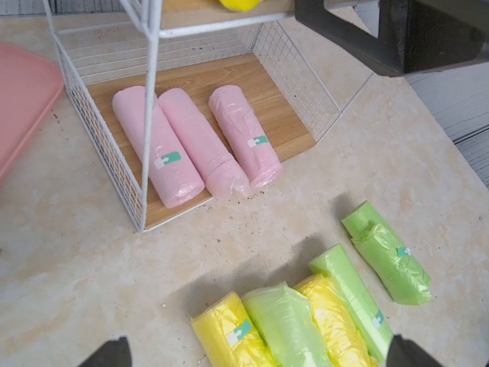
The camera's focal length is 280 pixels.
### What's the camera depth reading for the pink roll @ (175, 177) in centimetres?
Around 29.5 centimetres.

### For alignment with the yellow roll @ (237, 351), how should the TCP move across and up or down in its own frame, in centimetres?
Left 1.3 centimetres; down 15.2 centimetres.

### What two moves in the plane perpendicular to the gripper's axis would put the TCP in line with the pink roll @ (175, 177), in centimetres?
Left 7.9 centimetres; down 3.6 centimetres.

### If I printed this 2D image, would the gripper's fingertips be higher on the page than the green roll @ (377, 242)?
No.

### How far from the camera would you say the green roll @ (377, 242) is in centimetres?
Around 37.5 centimetres.

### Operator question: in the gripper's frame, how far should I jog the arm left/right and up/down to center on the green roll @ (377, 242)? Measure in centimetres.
Right 16.7 centimetres; down 14.1 centimetres.

